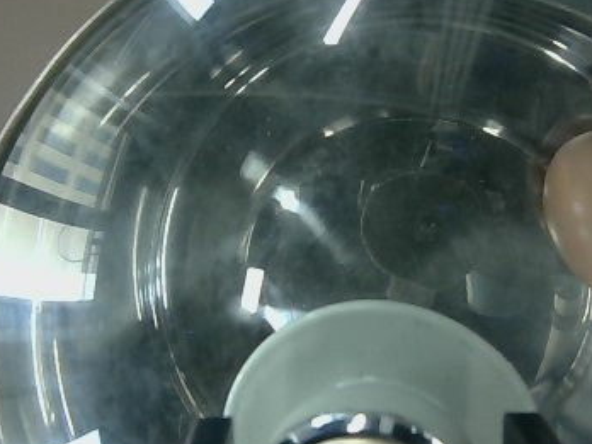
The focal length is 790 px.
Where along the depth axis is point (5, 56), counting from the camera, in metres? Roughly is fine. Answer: I'd say 0.35 m.
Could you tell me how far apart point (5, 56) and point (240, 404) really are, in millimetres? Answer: Roughly 241 mm.
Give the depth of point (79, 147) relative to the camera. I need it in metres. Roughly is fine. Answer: I'd say 0.22 m.
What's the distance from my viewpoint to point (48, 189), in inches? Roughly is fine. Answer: Roughly 9 in from the viewpoint.
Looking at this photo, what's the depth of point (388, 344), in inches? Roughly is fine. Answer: 7 in, roughly.
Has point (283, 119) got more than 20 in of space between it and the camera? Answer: Nope.
